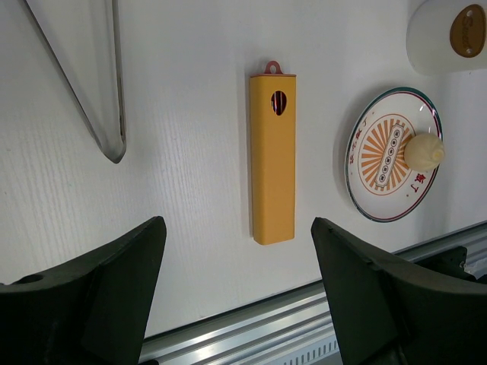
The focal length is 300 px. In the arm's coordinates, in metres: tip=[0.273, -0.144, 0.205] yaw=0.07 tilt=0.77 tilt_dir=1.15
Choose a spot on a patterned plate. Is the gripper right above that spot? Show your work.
Patterned plate: at (386, 189)
Going straight down, the gripper lands at: (167, 169)
Gap right in the image ≈ 0.335 m
Gap up in the image ≈ -0.048 m
Image right, in the arm's axes = (cos(yaw), sin(yaw)) = (cos(0.07), sin(0.07)) = (0.998, 0.070)
Image up, in the arm's axes = (-sin(yaw), cos(yaw)) = (-0.070, 0.998)
Move = gap right × image right + gap up × image up = 0.335 × (0.998, 0.070) + (-0.048) × (-0.070, 0.998) = (0.338, -0.024) m
Goal = tip + move = (0.273, -0.144) + (0.338, -0.024) = (0.611, -0.168) m
Distance to move = √(0.338² + (-0.024)²) = 0.339 m
Lined up (within 0.02 m)? 0.339 ≥ 0.02, so no
